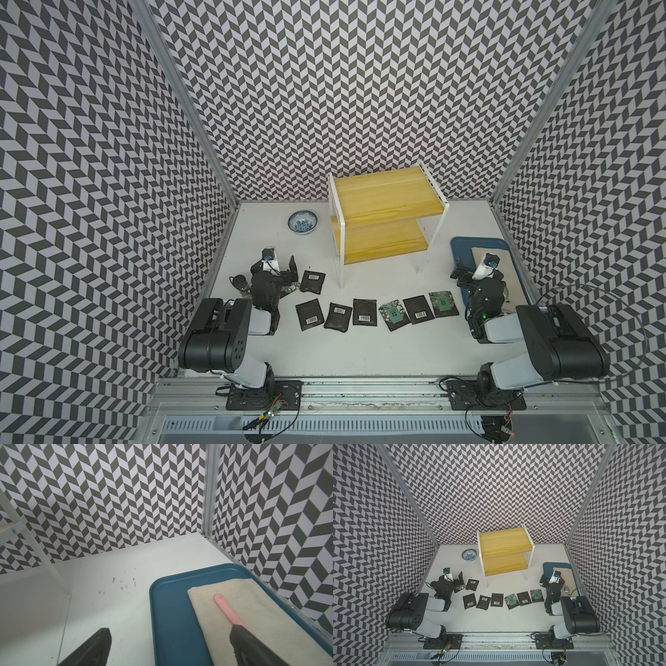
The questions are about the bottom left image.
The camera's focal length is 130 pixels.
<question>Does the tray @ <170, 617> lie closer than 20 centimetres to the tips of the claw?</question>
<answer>yes</answer>
